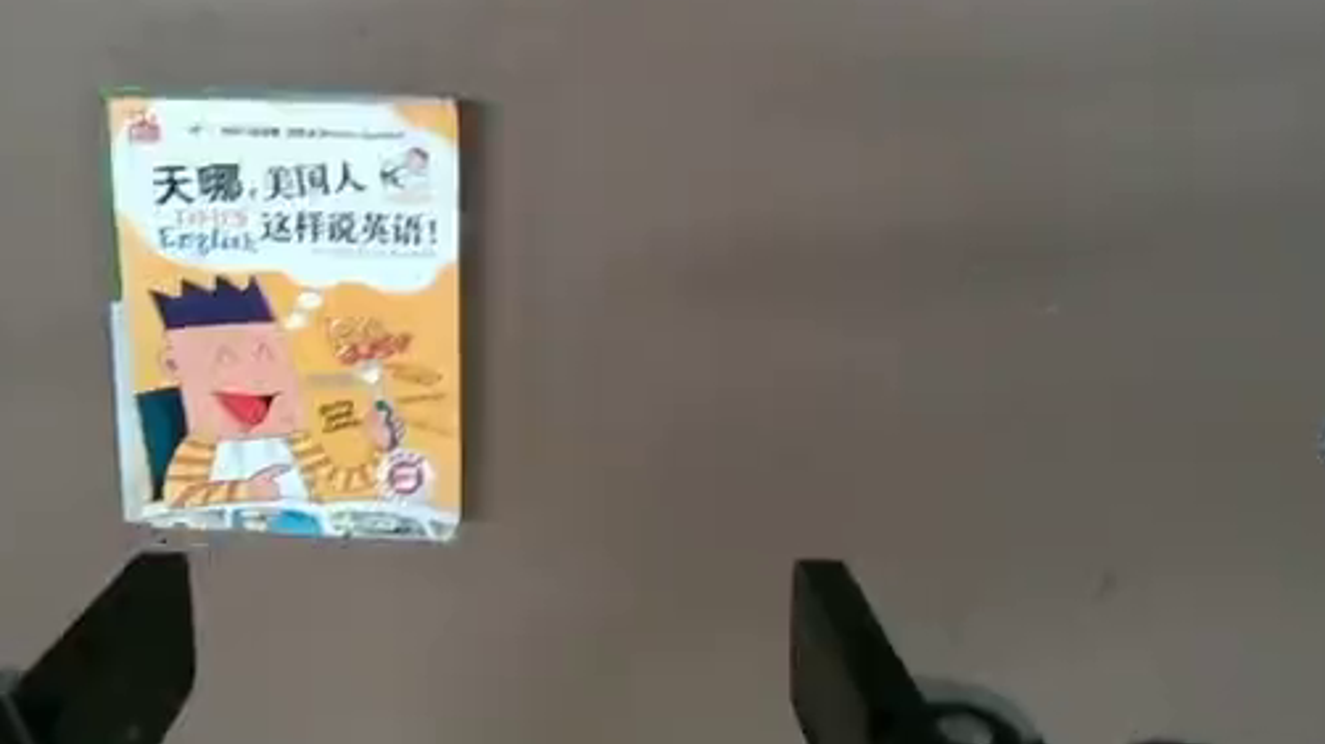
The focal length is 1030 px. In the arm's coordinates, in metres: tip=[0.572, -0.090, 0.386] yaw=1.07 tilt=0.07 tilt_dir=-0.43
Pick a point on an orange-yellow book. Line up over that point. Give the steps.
Orange-yellow book: pixel (291, 312)
Spot straight below the gripper: (544, 194)
Gap right in the image ≈ -0.131 m
Gap up in the image ≈ -0.057 m
Image right, in the arm's axes = (cos(yaw), sin(yaw)) = (cos(1.07), sin(1.07)) = (0.480, 0.877)
Image up, in the arm's axes = (-sin(yaw), cos(yaw)) = (-0.877, 0.480)
Move = gap right × image right + gap up × image up = -0.131 × (0.480, 0.877) + (-0.057) × (-0.877, 0.480) = (-0.013, -0.142) m
Target = tip + move = (0.572, -0.090) + (-0.013, -0.142) = (0.559, -0.232) m
Distance to move = √((-0.013)² + (-0.142)²) = 0.143 m
Already lined up (within 0.02 m)? 0.143 ≥ 0.02, so no
